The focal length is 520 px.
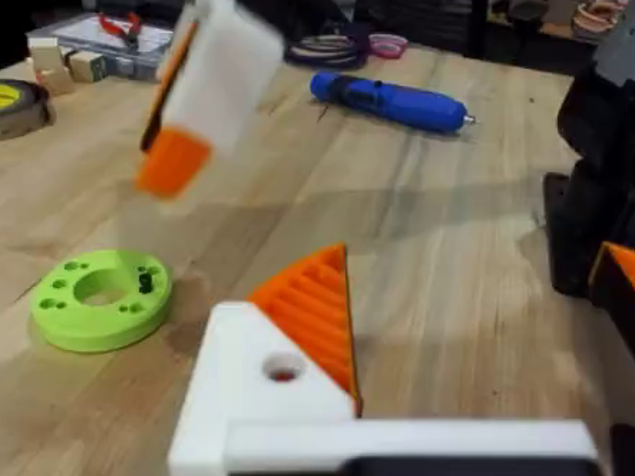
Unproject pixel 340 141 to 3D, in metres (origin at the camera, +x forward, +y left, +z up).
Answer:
(0.614, -0.028, 0.114)

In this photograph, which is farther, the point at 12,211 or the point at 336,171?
the point at 336,171

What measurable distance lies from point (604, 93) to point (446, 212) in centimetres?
17.3

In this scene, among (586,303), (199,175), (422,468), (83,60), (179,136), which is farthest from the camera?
(83,60)

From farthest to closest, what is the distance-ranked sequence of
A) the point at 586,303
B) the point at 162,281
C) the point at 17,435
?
the point at 586,303 > the point at 162,281 > the point at 17,435

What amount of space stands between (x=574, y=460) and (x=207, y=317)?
0.304 meters

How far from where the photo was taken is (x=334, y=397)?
124 mm

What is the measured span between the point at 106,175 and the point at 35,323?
0.195m

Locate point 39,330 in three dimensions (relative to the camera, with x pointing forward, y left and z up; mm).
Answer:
(361, 184, -62)

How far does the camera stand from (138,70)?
69.8 cm

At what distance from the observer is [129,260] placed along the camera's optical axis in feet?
1.286

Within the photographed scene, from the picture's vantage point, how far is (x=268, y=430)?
0.105 m

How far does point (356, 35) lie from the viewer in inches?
34.19

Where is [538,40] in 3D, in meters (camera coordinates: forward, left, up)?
(1.554, -0.674, 0.602)

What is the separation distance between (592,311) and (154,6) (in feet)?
2.425

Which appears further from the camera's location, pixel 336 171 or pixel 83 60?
pixel 83 60

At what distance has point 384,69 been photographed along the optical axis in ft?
2.689

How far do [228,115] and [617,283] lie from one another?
175 mm

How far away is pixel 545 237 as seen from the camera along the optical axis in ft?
1.584

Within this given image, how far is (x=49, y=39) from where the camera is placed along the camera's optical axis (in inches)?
25.06

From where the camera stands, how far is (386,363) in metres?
0.353

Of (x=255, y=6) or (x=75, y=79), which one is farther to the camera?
(x=75, y=79)

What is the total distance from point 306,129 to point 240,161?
0.358 feet
